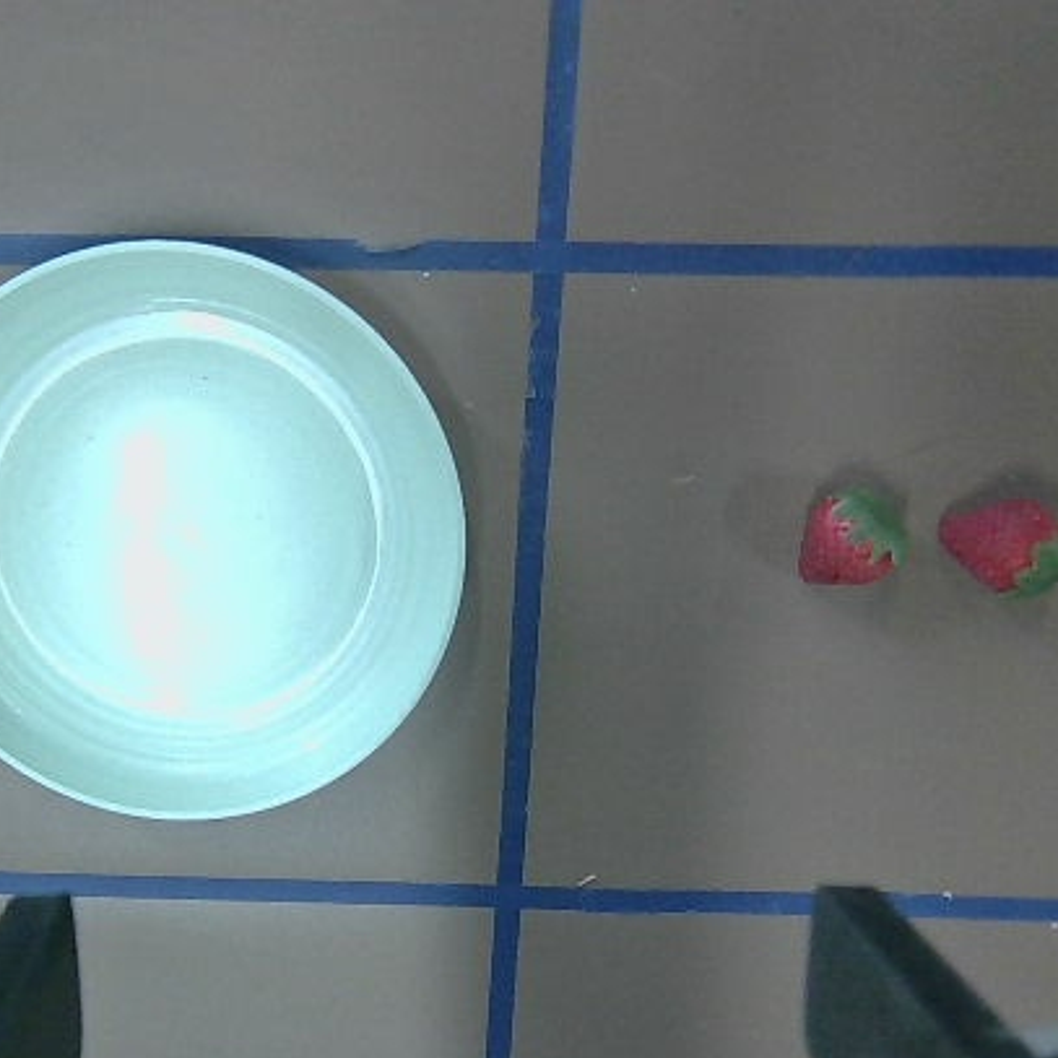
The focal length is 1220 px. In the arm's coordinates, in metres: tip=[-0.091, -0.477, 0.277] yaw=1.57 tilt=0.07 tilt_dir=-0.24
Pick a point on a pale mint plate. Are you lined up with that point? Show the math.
Pale mint plate: at (172, 513)
Going straight down, the gripper lands at: (416, 523)
Gap right in the picture ≈ -0.084 m
Gap up in the picture ≈ 0.003 m
Picture right, in the arm's axes = (cos(yaw), sin(yaw)) = (cos(1.57), sin(1.57)) = (0.001, 1.000)
Picture up, in the arm's axes = (-sin(yaw), cos(yaw)) = (-1.000, 0.001)
Move = gap right × picture right + gap up × picture up = -0.084 × (0.001, 1.000) + 0.003 × (-1.000, 0.001) = (-0.003, -0.084) m
Goal = tip + move = (-0.091, -0.477) + (-0.003, -0.084) = (-0.094, -0.561) m
Length of the move = √((-0.003)² + (-0.084)²) = 0.084 m
Lined up (within 0.02 m)? 0.084 ≥ 0.02, so no
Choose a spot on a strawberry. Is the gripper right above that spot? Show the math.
Strawberry: at (1012, 544)
Going straight down, the gripper lands at: (416, 523)
Gap right in the picture ≈ 0.193 m
Gap up in the picture ≈ -0.008 m
Picture right, in the arm's axes = (cos(yaw), sin(yaw)) = (cos(1.57), sin(1.57)) = (0.001, 1.000)
Picture up, in the arm's axes = (-sin(yaw), cos(yaw)) = (-1.000, 0.001)
Move = gap right × picture right + gap up × picture up = 0.193 × (0.001, 1.000) + (-0.008) × (-1.000, 0.001) = (0.008, 0.193) m
Goal = tip + move = (-0.091, -0.477) + (0.008, 0.193) = (-0.083, -0.284) m
Length of the move = √(0.008² + 0.193²) = 0.193 m
Lined up (within 0.02 m)? 0.193 ≥ 0.02, so no
